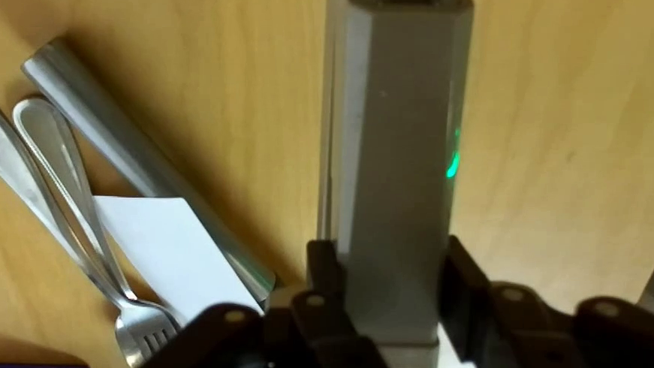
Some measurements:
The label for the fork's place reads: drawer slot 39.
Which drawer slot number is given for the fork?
The fork goes in drawer slot 39.
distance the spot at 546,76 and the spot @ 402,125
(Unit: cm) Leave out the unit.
16.6
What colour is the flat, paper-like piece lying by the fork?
White
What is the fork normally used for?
It is used for picking up and eating food.
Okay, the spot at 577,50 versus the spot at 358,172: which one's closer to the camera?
spot at 358,172
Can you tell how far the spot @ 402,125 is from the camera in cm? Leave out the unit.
13.0
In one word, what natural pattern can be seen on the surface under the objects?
Woodgrain
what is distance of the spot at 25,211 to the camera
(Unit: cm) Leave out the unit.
27.8
